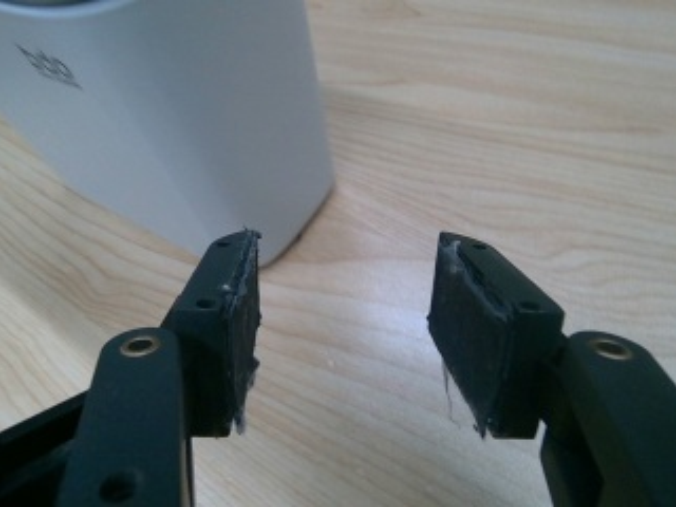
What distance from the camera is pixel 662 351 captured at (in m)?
0.145

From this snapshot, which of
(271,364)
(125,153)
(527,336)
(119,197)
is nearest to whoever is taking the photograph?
(527,336)

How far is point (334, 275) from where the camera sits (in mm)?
177

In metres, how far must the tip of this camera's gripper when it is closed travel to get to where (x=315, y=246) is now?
0.075

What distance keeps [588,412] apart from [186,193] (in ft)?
0.388

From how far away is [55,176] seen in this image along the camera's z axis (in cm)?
23.9

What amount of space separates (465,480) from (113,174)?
152 mm

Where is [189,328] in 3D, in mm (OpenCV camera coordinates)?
(-24, 12, 72)

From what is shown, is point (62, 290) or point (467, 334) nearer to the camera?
point (467, 334)

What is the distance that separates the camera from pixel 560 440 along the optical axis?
0.071 metres

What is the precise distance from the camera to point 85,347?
6.90 inches

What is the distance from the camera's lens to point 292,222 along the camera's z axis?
0.178m

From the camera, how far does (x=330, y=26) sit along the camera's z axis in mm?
282

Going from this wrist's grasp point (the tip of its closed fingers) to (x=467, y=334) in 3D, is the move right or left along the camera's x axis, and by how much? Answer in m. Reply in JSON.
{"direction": "right", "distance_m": 0.022}

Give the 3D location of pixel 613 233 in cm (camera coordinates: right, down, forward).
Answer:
(9.9, -0.7, 17.1)

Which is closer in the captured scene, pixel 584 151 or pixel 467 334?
pixel 467 334

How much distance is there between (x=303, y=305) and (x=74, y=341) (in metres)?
0.094

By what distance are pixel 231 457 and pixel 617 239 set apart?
153 mm

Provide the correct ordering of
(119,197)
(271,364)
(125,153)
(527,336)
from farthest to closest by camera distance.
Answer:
1. (119,197)
2. (271,364)
3. (125,153)
4. (527,336)

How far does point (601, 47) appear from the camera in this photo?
9.11 inches

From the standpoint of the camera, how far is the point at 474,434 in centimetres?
13.9

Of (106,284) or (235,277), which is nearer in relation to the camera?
(235,277)

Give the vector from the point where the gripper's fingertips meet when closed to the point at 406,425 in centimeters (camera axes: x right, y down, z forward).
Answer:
(1.9, 4.6, 3.0)

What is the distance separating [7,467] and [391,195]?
0.162m

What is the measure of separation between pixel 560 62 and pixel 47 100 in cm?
22.4

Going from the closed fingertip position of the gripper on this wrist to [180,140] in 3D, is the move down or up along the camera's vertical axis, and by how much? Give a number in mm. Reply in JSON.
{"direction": "up", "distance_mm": 37}

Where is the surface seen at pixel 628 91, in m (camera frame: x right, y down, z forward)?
(0.129, -0.072, 0.211)
